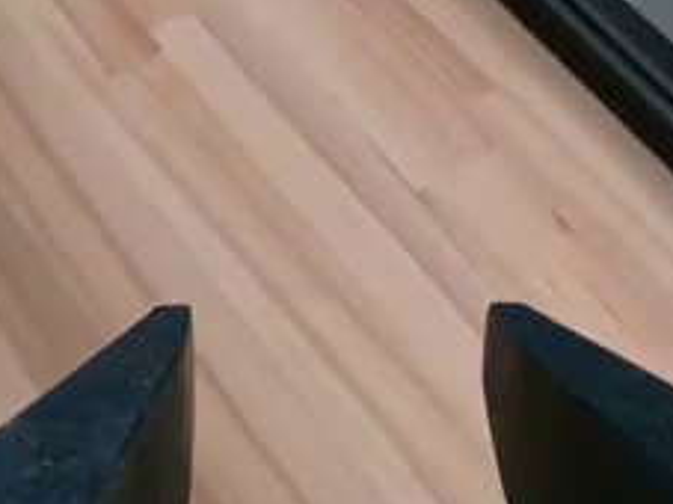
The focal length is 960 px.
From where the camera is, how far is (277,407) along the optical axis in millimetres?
338

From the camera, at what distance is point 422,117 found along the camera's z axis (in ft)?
1.36

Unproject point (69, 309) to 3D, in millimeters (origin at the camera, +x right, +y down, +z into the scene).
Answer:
(-94, 20, 333)

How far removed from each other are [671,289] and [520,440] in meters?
0.33

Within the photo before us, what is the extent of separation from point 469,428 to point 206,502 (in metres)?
0.10

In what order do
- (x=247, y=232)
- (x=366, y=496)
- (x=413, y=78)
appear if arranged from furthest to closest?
(x=413, y=78) > (x=247, y=232) > (x=366, y=496)

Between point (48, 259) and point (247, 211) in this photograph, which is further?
point (247, 211)

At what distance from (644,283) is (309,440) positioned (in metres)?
0.16

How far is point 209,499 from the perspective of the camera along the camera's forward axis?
31.8cm

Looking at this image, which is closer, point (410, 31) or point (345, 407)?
point (345, 407)

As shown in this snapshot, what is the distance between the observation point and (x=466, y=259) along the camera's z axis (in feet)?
1.27

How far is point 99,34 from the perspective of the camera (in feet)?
1.28

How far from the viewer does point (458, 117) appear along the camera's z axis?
0.42 meters

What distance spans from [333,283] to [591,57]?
16.9 cm

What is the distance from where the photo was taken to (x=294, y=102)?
0.40 m

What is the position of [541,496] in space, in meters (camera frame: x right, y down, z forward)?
(0.019, 0.023, 0.094)

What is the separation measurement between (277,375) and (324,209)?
72 mm

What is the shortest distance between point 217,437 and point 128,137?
12.3 cm

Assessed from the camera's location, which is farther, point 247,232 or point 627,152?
point 627,152

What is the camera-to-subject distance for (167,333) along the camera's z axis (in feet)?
0.31

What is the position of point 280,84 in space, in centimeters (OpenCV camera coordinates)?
(-2.4, -7.1, 40.2)

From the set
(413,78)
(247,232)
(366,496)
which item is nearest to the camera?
(366,496)

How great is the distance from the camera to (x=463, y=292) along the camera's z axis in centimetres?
37.9
